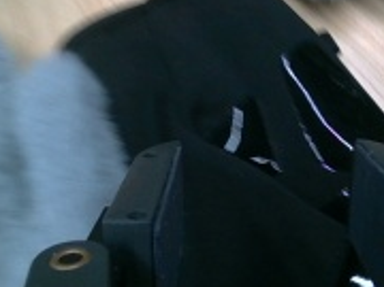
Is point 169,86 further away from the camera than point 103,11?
No.
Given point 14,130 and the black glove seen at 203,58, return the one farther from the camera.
The black glove seen at 203,58.
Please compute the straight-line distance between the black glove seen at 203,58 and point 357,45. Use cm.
About 6.1 cm.
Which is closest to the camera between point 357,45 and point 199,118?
Point 199,118.
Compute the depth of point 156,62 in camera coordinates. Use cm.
About 16.8 cm.
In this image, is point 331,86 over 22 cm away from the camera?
No.
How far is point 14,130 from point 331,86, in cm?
About 10.2 cm.
